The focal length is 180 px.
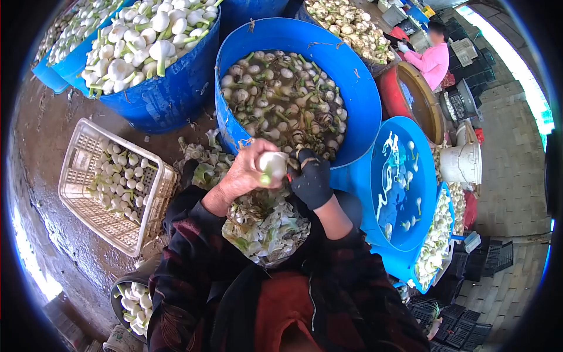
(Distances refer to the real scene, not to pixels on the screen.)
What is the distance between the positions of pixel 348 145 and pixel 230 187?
21.97 inches

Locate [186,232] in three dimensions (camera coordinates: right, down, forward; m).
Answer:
(-0.164, 0.100, 0.266)

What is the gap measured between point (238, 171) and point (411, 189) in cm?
82.7

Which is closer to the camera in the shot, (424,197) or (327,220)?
(327,220)

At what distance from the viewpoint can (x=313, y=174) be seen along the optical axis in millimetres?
294

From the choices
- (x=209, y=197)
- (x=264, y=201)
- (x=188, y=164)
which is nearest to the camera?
(x=209, y=197)

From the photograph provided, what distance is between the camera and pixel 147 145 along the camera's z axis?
2.280 feet

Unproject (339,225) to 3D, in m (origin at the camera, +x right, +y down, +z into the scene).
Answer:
(0.106, 0.096, 0.322)

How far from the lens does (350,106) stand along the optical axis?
0.753m

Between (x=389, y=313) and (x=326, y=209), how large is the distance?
0.225 metres

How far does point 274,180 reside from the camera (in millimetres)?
314

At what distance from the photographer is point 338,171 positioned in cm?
69.7

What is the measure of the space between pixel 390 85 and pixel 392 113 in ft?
0.505

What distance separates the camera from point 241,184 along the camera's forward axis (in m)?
0.298

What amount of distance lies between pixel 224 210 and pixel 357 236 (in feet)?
0.851

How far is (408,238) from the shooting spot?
688 millimetres

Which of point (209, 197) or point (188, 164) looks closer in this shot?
point (209, 197)

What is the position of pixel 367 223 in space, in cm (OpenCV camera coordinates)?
(29.9, 17.3, 57.4)

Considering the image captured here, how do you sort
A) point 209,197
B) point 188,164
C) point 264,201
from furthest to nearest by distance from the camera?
point 188,164 > point 264,201 > point 209,197

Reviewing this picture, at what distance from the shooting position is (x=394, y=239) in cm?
65.1

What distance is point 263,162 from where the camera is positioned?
0.312m

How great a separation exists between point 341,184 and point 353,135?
0.228m
